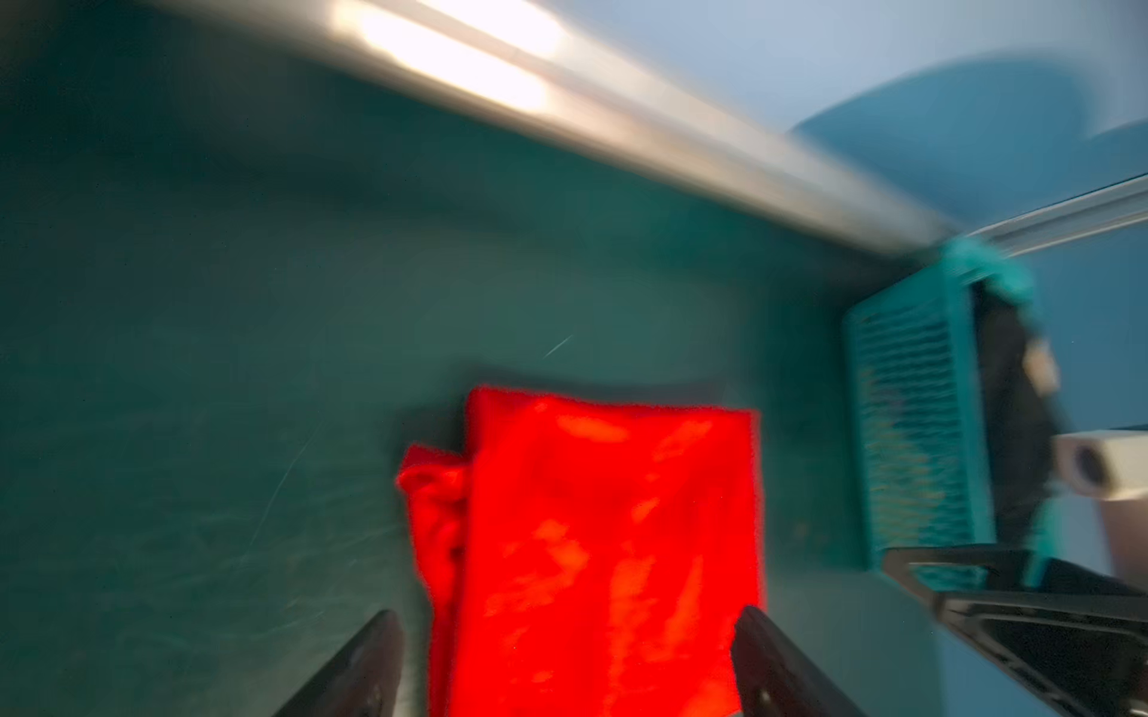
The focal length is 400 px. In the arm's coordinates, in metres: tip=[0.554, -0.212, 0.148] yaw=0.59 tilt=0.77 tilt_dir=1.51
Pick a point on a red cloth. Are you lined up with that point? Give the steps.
Red cloth: at (588, 531)
Where the gripper would land if lowered straight down: (442, 511)
Gap right in the image ≈ 0.079 m
Gap up in the image ≈ -0.018 m
Image right, in the arm's axes = (cos(yaw), sin(yaw)) = (cos(0.59), sin(0.59)) = (0.831, 0.556)
Image up, in the arm's axes = (-sin(yaw), cos(yaw)) = (-0.556, 0.831)
Move = gap right * image right + gap up * image up = 0.079 * (0.831, 0.556) + (-0.018) * (-0.556, 0.831) = (0.076, 0.029) m
Goal = tip + move = (0.554, -0.212) + (0.076, 0.029) = (0.630, -0.183) m
Distance to move = sqrt(0.076^2 + 0.029^2) = 0.081 m
Lined up (within 0.02 m)? 0.081 >= 0.02, so no
